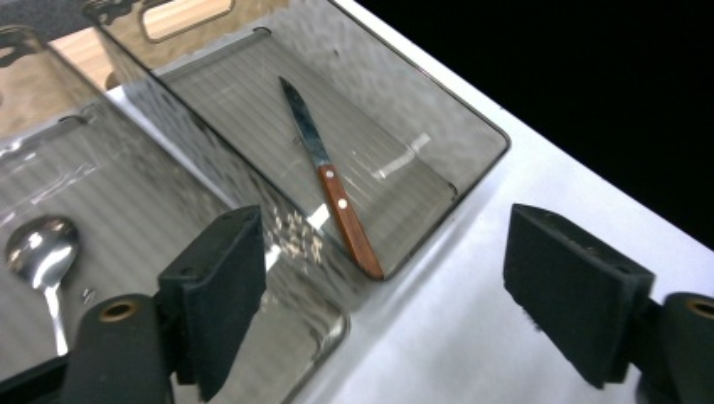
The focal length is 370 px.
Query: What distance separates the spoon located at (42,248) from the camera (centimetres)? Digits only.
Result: 22.3
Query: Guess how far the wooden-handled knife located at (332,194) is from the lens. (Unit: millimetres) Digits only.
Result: 283
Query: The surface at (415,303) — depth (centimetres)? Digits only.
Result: 26.5
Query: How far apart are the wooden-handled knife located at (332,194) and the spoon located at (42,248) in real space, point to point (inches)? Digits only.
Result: 7.4
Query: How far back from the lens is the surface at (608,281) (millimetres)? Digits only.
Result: 66
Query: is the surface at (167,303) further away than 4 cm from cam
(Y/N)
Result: Y
